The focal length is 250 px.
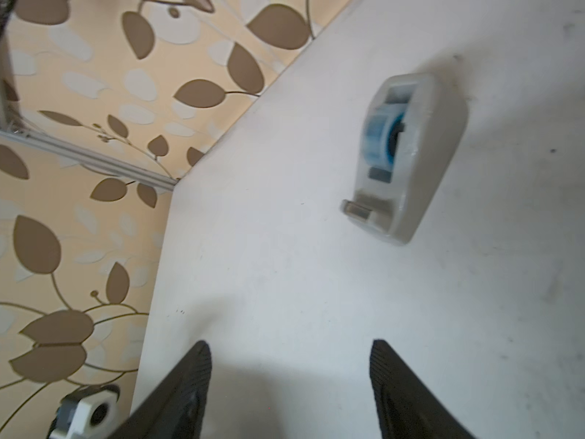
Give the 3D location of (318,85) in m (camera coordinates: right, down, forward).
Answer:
(0.036, -0.177, 0.341)

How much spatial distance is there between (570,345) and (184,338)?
517mm

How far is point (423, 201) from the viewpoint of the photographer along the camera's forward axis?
0.615ft

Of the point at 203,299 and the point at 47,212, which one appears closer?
the point at 203,299

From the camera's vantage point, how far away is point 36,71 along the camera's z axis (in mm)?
476

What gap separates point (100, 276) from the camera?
2.270 ft

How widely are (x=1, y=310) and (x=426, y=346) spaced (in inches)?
33.77

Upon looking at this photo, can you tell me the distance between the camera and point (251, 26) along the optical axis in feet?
1.300

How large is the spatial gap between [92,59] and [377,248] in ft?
1.945

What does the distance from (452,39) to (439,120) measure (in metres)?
0.099

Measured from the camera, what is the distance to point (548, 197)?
0.470ft

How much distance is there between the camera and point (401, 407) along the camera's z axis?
0.067 meters

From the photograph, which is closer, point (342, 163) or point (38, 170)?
point (342, 163)

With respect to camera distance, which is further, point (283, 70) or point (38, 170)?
point (38, 170)

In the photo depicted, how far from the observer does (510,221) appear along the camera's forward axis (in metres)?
0.154

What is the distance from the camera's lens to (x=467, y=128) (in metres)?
0.184

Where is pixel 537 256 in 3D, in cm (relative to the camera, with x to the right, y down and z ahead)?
(13.9, 2.0, 14.2)
